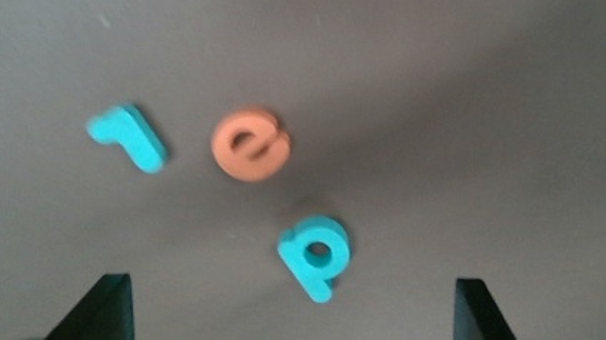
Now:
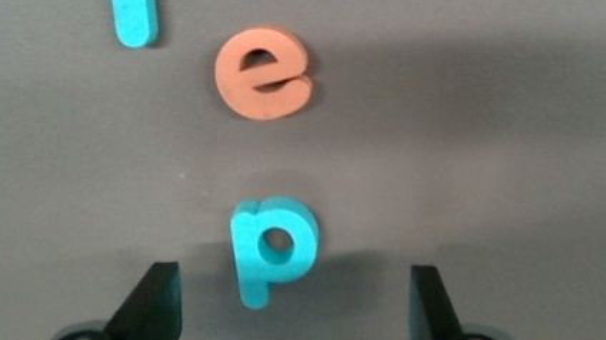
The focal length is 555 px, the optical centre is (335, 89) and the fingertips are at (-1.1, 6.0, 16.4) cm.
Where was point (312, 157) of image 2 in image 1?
[315, 183]
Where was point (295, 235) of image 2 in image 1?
[327, 242]
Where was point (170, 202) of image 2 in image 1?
[230, 255]
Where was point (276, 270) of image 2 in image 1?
[326, 270]
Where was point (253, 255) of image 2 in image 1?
[304, 266]
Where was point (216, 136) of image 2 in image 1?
[241, 199]
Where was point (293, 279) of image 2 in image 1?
[341, 271]
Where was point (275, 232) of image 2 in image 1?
[314, 245]
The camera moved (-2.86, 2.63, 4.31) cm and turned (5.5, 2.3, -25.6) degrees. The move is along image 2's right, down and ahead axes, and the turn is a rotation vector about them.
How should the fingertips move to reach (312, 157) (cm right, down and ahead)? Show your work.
Same point in image 1: (315, 183)
Lens distortion: small
Without the rotation = (315, 183) rotated by (-5.5, -2.3, 25.6) degrees = (241, 214)
Parallax in x = 241 - 312 = -71 px
Pixels from centre = 241 - 335 = -94 px
Depth = (focal length * move right - pixels from centre * move ahead) / parallax = (555 * (-2.86) - (-94) * 4.31) / (-71) = (-1587.3 - (-405.14)) / (-71) = -1182.16 / (-71) = 16.7 cm
Right of the camera = (x - centre x) * depth / focal length = (312 - 335) * 16.7 / 555 = -0.7 cm
Down from the camera = (y - centre y) * depth / focal length = (157 - 89) * 16.7 / 555 = 2.0 cm
Offset = (right, down, depth) - fingertips = (-0.7, 2.0, 16.7) - (-1.1, 6.0, 16.4) = (0.4, -4.0, 0.3) cm
Would closing now pinch that exact spot? no
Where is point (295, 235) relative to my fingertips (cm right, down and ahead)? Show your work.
Same point in image 1: (327, 242)
Lens distortion: small
Without the rotation = (327, 242) rotated by (-5.5, -2.3, 25.6) degrees = (225, 276)
Parallax in x = 225 - 295 = -70 px
Pixels from centre = 225 - 335 = -110 px
Depth = (focal length * move right - pixels from centre * move ahead) / parallax = (555 * (-2.86) - (-110) * 4.31) / (-70) = (-1587.3 - (-474.1)) / (-70) = -1113.2 / (-70) = 15.9 cm
Right of the camera = (x - centre x) * depth / focal length = (295 - 335) * 15.9 / 555 = -1.1 cm
Down from the camera = (y - centre y) * depth / focal length = (235 - 89) * 15.9 / 555 = 4.2 cm
Offset = (right, down, depth) - fingertips = (-1.1, 4.2, 15.9) - (-1.1, 6.0, 16.4) = (0.0, -1.8, -0.5) cm
Would closing now pinch that exact spot? maybe
